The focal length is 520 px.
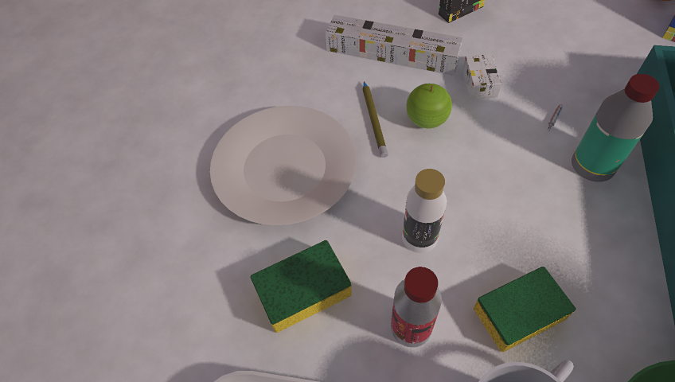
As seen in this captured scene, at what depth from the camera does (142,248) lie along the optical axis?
25.28 inches

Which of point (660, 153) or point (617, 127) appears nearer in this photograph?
point (617, 127)

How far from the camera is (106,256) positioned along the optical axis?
638mm

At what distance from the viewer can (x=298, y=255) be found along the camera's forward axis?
588mm

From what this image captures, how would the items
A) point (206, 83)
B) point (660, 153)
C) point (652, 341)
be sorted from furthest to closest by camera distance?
point (206, 83) > point (660, 153) > point (652, 341)

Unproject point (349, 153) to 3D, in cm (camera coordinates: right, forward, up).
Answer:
(1.6, 68.7, 4.9)

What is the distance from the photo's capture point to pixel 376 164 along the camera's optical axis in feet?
2.280

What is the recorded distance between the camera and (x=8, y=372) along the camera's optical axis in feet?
1.859

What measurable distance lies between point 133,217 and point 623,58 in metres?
0.742

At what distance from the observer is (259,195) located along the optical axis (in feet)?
2.205

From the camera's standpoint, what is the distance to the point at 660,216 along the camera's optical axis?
0.618 m

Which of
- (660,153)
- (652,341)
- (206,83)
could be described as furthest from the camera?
(206,83)

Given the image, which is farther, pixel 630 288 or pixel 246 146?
pixel 246 146

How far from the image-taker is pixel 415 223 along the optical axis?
566mm

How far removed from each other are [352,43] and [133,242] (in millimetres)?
425

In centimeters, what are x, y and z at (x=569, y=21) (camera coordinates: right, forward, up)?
(37.2, 82.9, 27.1)

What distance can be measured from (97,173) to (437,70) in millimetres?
509

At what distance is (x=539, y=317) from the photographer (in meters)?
0.539

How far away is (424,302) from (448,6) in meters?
0.535

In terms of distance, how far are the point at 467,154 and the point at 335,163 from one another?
179mm

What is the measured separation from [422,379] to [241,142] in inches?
15.16

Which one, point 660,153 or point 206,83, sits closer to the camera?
point 660,153

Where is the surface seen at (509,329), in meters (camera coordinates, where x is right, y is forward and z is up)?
(0.178, 0.534, -0.143)
